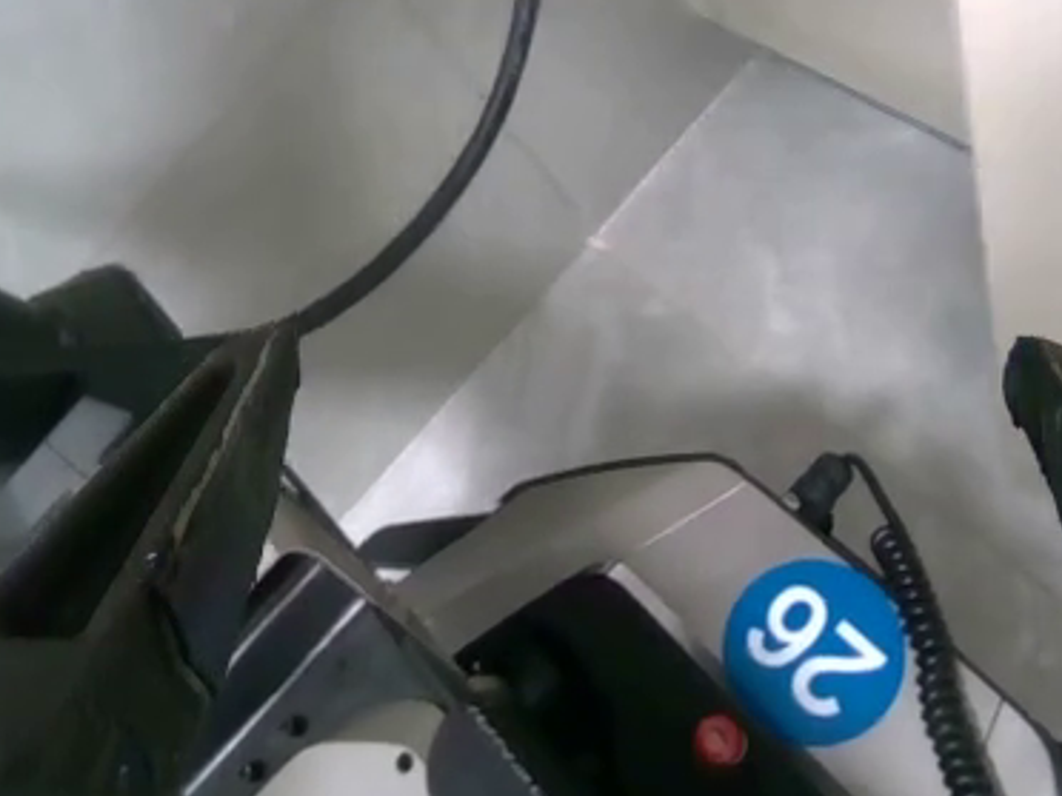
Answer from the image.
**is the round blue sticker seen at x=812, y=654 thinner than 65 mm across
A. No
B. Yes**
A

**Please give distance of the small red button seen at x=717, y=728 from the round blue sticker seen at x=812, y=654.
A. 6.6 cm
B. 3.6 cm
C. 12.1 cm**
A

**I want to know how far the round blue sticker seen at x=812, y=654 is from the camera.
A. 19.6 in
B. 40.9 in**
A

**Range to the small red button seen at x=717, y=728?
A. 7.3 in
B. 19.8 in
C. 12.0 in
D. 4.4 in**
B

